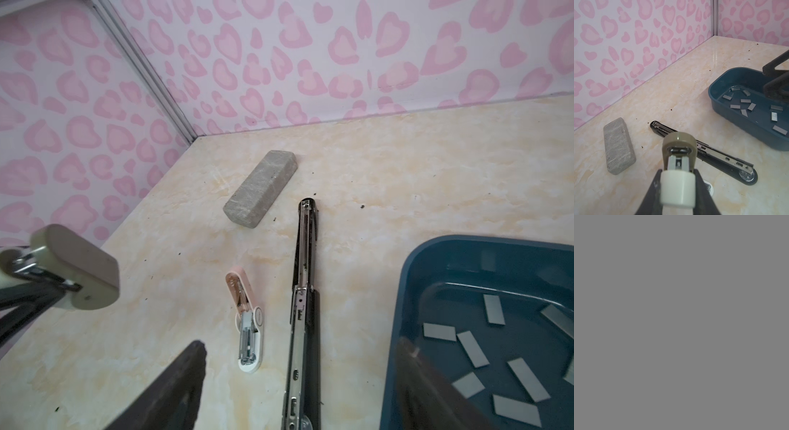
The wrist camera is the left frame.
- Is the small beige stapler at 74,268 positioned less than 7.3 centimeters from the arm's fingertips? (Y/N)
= N
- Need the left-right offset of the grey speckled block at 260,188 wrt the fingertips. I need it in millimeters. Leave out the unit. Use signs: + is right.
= -60
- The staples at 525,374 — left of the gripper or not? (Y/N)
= N
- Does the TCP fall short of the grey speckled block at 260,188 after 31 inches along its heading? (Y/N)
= N
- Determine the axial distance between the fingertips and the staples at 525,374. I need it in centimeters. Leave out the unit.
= 5.8
